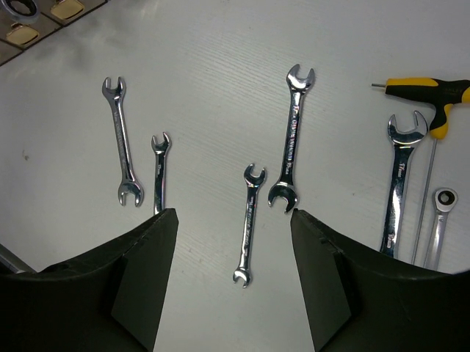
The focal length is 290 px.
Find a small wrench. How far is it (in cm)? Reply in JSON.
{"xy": [249, 224], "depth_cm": 31.6}
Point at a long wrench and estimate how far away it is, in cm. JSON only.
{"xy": [400, 184], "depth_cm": 27.3}
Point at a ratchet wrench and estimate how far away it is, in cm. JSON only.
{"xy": [442, 221], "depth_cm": 26.2}
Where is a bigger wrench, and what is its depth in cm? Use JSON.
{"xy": [288, 140], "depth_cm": 30.5}
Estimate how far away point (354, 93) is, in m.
0.289
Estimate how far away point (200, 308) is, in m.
0.331
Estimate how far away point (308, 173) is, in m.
0.300
